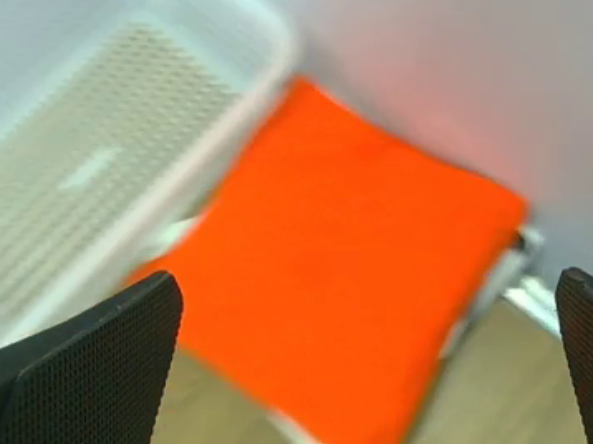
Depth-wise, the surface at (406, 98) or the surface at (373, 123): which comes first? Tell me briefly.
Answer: I'd say the surface at (406, 98).
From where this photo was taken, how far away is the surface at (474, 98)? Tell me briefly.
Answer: Roughly 0.369 metres from the viewpoint.
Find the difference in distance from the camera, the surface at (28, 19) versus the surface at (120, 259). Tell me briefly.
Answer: Something like 0.131 metres.
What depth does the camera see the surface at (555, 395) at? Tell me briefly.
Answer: It's roughly 0.435 metres from the lens.
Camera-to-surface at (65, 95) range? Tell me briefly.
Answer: Roughly 0.611 metres from the viewpoint.
